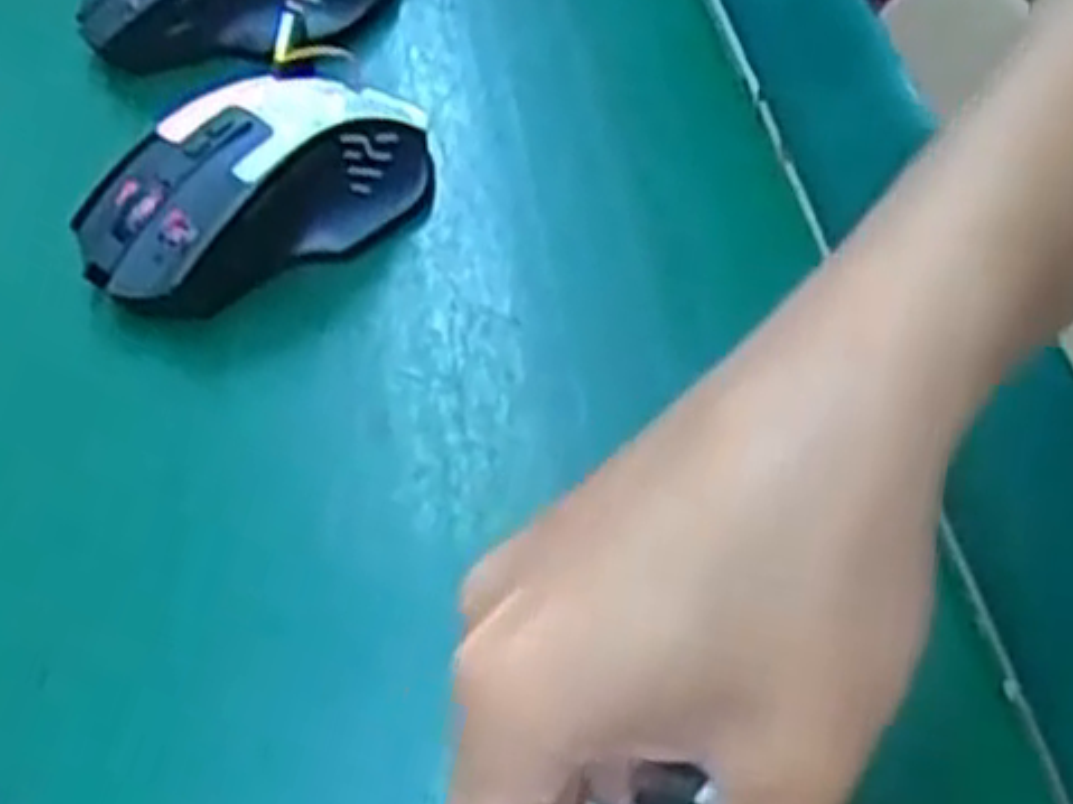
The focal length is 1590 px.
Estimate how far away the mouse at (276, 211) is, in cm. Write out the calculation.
Edges: (80, 262), (426, 117)
Actual size ≈ 11.8 cm
Apparent size = √((426 − 80)² + (262 − 117)²) = 375 px
Distance from the camera = focal length × actual size ÷ apparent size = 1590 × 11.8 ÷ 375 = 50.0 cm
